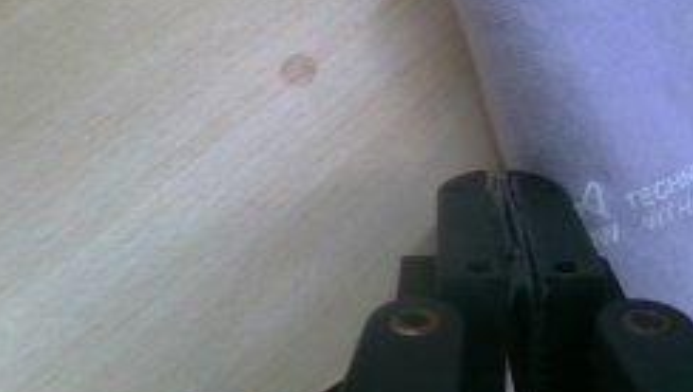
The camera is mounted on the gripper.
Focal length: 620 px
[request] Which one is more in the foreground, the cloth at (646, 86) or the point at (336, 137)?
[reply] the cloth at (646, 86)
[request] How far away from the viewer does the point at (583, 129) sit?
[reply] 3.7 in
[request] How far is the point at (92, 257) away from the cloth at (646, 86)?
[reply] 3.8 in
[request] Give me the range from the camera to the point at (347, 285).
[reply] 4.5 in
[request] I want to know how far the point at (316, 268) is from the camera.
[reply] 4.4 in
